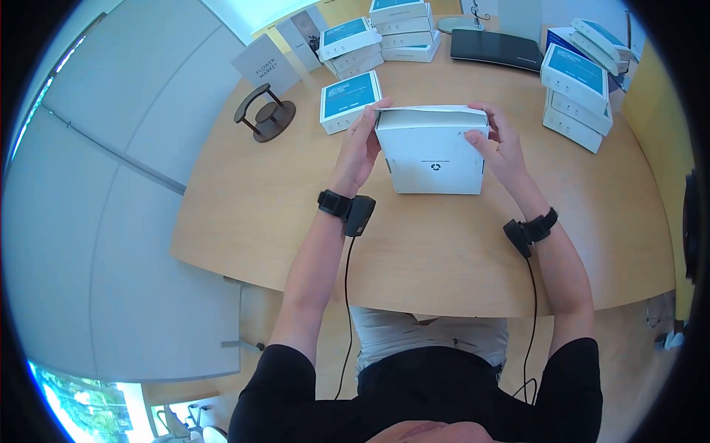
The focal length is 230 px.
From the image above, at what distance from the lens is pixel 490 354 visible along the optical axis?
432 mm

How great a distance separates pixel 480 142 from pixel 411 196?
7.75 inches

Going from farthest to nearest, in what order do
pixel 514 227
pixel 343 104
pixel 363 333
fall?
pixel 363 333 > pixel 343 104 > pixel 514 227

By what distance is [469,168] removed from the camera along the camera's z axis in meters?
0.350

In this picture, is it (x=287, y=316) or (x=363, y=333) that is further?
(x=363, y=333)

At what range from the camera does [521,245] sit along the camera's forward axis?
0.316 meters

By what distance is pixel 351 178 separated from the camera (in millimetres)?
371

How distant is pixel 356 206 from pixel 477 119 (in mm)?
236

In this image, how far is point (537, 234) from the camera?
10.95 inches

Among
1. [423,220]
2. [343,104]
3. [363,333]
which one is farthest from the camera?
[363,333]

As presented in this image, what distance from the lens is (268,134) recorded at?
72.2 centimetres

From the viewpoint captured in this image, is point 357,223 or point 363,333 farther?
point 363,333

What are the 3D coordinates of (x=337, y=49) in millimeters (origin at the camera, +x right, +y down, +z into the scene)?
(-45, -539, 542)

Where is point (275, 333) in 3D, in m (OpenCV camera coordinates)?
(-0.125, 0.176, 0.330)

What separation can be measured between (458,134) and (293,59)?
74.6 centimetres

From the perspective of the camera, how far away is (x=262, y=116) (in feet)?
2.274

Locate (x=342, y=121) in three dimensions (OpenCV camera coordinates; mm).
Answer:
(-26, -277, 561)

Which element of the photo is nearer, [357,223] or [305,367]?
[305,367]

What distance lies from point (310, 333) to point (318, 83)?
2.684 ft

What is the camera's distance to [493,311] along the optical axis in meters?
0.345

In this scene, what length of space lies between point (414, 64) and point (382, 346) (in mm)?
881

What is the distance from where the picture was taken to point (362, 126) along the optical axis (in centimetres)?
32.4

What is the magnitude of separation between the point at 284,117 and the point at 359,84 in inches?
11.81
